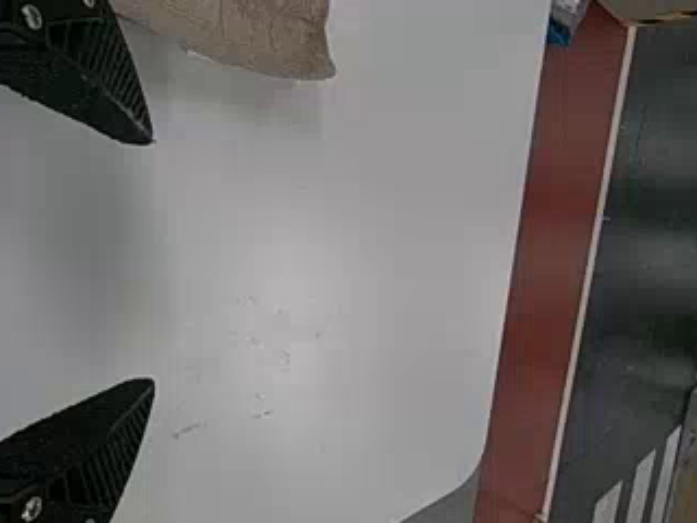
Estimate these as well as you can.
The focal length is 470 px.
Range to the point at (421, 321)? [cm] Depth: 37.7 cm.
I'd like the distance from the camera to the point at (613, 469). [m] Approximately 3.749 m.
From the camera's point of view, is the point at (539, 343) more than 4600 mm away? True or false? false
